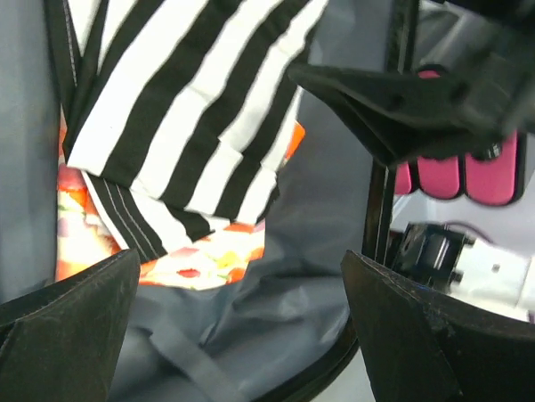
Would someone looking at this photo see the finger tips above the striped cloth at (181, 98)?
No

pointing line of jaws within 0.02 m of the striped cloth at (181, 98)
No

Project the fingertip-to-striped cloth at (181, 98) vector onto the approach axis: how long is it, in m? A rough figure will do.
0.11

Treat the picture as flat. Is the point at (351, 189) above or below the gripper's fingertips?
Above

